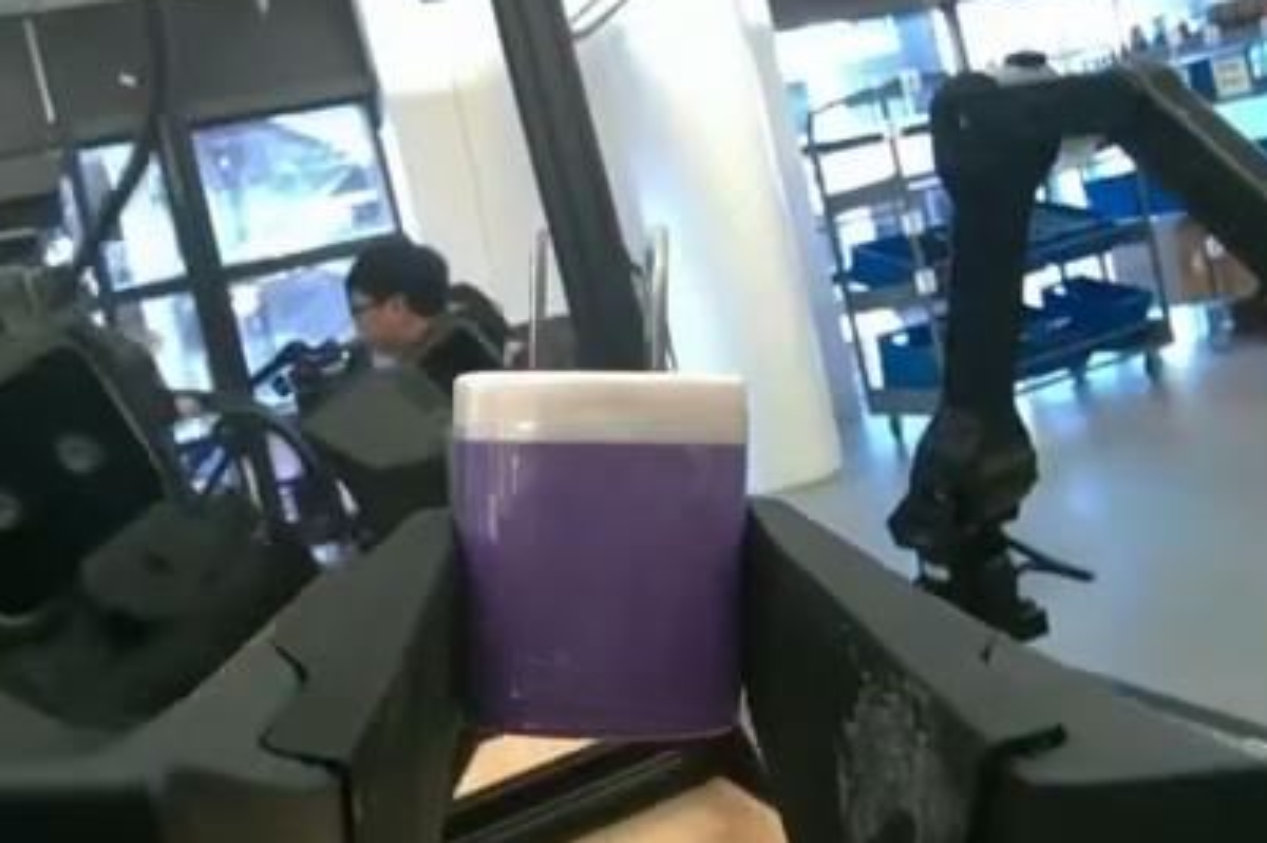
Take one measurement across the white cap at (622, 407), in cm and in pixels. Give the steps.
Real size ≈ 2.8 cm
Endpoints: (454, 403), (745, 410)
Size in pixels = sqrt((745 - 454)^2 + (410 - 403)^2) = 291 px
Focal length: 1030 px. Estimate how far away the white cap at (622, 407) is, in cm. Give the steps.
Depth = focal length * real size / size in pixels = 1030 * 2.8 / 291 = 9.9 cm
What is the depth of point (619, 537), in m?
0.10
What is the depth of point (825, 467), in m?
4.26
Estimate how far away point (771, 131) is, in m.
4.36
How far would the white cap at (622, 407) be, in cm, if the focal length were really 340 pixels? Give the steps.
Depth = focal length * real size / size in pixels = 340 * 2.8 / 291 = 3.3 cm
